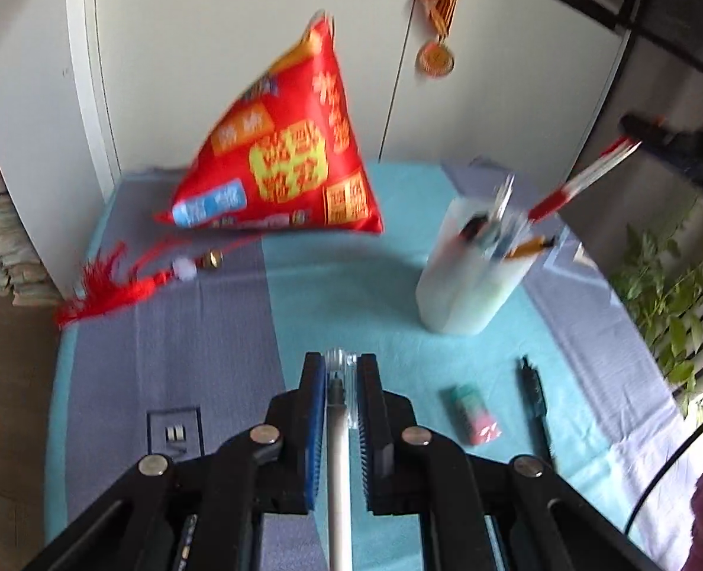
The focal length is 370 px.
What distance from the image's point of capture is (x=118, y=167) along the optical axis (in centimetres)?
56.8

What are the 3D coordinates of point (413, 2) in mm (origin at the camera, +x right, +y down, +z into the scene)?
(104, -459, 453)

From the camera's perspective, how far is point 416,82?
57.7 centimetres

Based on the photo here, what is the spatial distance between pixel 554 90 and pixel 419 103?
0.326 m

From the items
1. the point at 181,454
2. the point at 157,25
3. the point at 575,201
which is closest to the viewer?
the point at 181,454

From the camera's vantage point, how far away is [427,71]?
550 mm

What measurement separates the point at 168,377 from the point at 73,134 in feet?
1.629

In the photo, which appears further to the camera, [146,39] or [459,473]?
[146,39]

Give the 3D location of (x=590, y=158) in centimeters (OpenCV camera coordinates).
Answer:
(64.0, -33.2, 77.0)

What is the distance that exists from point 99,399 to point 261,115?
25.2 centimetres

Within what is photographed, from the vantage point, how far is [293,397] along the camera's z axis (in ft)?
0.308

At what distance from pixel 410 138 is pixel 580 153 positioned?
0.522m

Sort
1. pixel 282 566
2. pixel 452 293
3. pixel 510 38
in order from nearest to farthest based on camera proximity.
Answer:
pixel 282 566 < pixel 452 293 < pixel 510 38

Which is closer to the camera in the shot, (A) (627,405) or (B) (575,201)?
(A) (627,405)

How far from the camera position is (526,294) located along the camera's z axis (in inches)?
13.67

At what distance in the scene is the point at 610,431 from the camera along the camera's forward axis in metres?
0.253

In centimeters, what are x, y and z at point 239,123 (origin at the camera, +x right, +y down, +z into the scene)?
(-8.9, -12.8, 25.8)

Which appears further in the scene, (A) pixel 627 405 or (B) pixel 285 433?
(A) pixel 627 405

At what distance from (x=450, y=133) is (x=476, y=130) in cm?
6.0

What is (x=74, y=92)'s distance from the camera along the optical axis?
1.241 feet

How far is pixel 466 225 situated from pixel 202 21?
0.509 m

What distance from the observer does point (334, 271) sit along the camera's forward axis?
32.6 centimetres

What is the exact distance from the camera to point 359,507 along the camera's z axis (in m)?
0.202
